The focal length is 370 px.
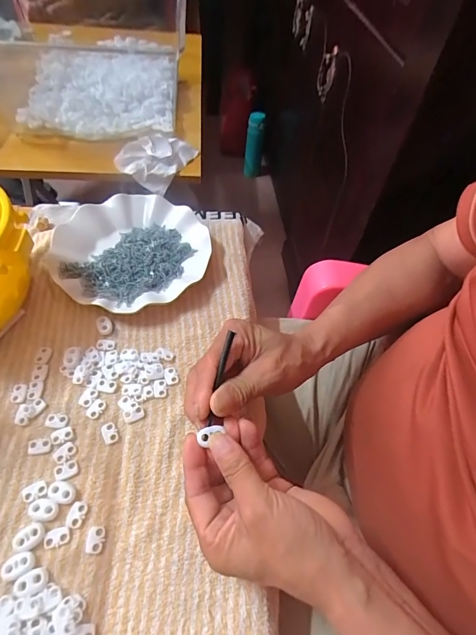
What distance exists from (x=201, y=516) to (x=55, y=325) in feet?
0.840

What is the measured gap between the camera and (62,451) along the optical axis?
0.323 m

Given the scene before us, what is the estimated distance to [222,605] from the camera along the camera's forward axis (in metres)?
0.272

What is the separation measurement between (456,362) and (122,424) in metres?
0.287

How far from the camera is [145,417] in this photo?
1.141ft

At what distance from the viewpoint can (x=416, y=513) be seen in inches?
10.89

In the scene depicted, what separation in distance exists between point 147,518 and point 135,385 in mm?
117

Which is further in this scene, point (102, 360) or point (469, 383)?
point (102, 360)

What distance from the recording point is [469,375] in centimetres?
26.7

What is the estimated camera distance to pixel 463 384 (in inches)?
10.64

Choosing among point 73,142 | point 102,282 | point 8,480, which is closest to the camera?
point 8,480

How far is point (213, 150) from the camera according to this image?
1.555 m

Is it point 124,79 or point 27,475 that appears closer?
point 27,475

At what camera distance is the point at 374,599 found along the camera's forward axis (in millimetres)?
222

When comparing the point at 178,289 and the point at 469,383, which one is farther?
the point at 178,289

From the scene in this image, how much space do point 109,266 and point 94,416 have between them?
0.574ft

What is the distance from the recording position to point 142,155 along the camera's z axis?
1.911 ft

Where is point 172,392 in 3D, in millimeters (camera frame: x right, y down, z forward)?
(-63, 73, 363)

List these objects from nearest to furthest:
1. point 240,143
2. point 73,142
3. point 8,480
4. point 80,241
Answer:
point 8,480 < point 80,241 < point 73,142 < point 240,143

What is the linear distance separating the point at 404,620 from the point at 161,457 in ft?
0.672

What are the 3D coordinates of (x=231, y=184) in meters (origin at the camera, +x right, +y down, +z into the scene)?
(-0.025, -0.516, 1.452)

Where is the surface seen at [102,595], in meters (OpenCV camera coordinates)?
(-0.099, 0.202, 0.271)

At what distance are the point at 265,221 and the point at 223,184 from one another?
0.216 m
